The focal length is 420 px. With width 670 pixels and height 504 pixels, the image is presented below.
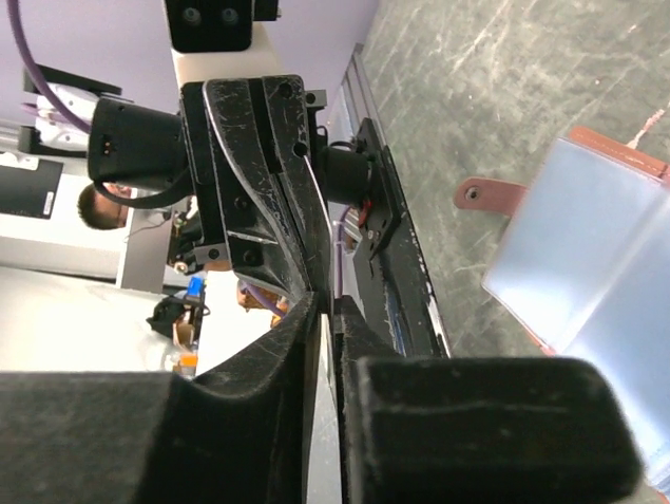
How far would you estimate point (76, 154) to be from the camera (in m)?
0.451

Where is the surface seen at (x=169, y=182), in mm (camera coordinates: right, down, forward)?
(-111, -47, 280)

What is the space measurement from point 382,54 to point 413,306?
359 mm

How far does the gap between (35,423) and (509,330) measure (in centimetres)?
25.4

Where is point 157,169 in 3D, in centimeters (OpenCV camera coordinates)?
(-11.6, -5.4, 27.3)

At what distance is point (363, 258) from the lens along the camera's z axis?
48.2cm

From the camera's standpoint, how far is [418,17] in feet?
1.478

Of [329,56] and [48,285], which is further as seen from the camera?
[48,285]

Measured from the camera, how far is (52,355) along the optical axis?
298.1 cm

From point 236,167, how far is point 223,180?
0.080 ft

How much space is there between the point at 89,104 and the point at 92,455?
18.58 inches

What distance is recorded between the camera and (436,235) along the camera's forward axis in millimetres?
347

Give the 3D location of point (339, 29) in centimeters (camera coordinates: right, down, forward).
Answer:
(0.7, -34.5, 63.8)

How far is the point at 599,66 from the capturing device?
21.2cm

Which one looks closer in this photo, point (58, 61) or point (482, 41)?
point (482, 41)

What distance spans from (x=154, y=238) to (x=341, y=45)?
2.238 feet

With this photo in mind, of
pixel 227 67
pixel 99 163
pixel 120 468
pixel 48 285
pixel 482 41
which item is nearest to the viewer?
pixel 120 468

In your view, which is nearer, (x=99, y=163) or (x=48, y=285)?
(x=99, y=163)

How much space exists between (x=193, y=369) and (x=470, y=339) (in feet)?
9.372

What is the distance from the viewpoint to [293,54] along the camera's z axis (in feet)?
2.182

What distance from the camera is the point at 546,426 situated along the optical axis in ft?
0.099

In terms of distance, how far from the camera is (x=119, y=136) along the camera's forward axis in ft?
0.858

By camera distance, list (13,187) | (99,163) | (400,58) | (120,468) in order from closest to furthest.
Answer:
(120,468), (99,163), (400,58), (13,187)
